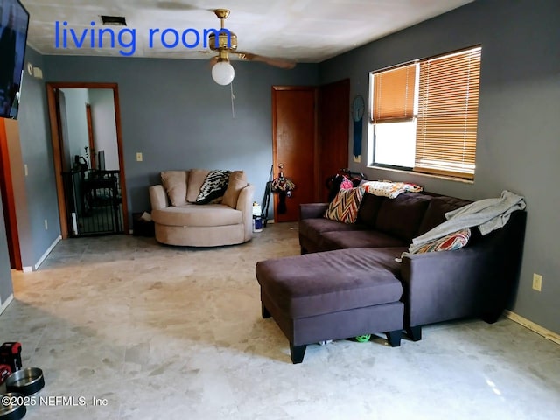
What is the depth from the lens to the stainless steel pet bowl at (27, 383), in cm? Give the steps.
Edges: (5, 382), (45, 382)
Physical span across the line of sight ≈ 21.4 cm
Apparent span = 45 - 5 = 40 px
Focal length ≈ 440 px
Depth = focal length × physical span / apparent span = 440 × 21.4 / 40 = 235.4 cm
